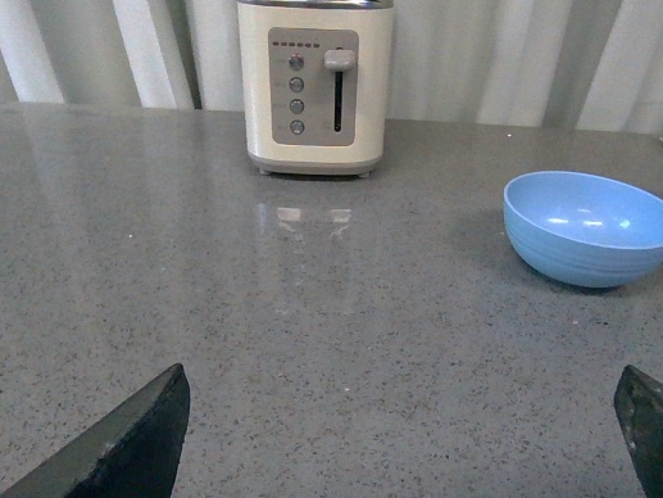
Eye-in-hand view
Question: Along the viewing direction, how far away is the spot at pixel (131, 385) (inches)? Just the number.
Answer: 11.8

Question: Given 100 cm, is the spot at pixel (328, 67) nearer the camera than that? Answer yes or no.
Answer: Yes

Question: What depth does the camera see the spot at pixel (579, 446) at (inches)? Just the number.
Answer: 10.5

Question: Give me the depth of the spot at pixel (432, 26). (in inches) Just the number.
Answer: 28.1

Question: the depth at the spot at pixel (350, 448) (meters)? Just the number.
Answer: 0.263

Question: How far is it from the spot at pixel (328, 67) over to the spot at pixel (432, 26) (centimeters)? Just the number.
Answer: 30.5

